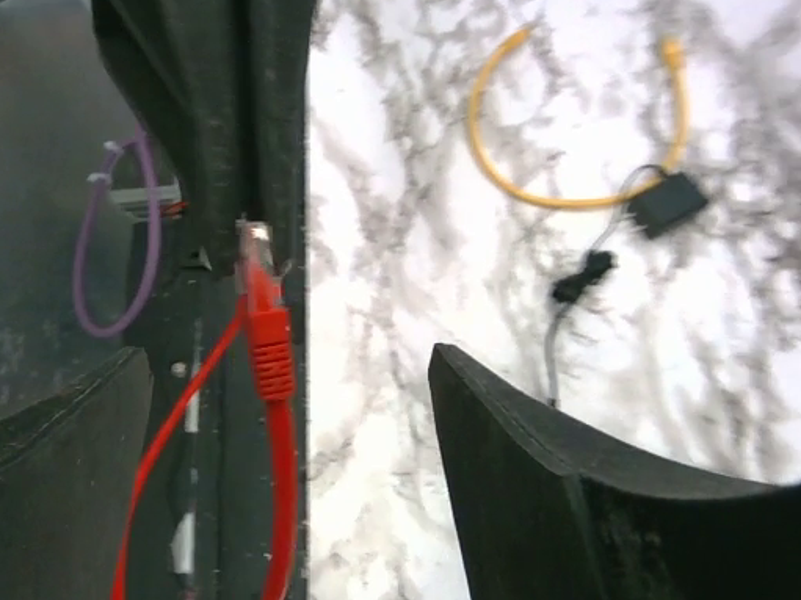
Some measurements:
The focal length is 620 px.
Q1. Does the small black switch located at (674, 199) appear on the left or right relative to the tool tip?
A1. right

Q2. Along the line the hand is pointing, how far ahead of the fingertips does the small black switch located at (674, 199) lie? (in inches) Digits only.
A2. 11

